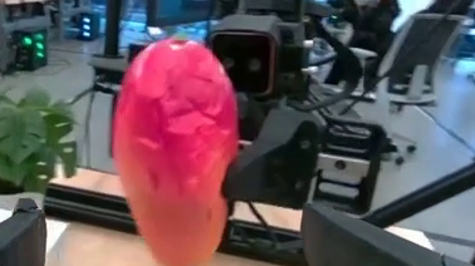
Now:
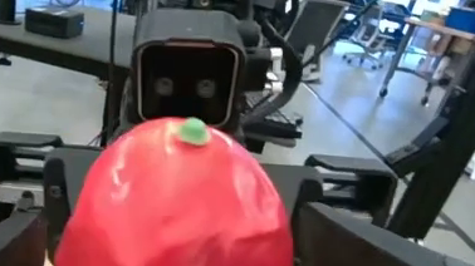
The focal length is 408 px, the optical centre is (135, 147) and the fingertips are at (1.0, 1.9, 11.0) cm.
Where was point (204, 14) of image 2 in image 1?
[257, 17]
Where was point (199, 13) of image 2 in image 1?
[254, 17]
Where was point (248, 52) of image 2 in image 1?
[285, 41]
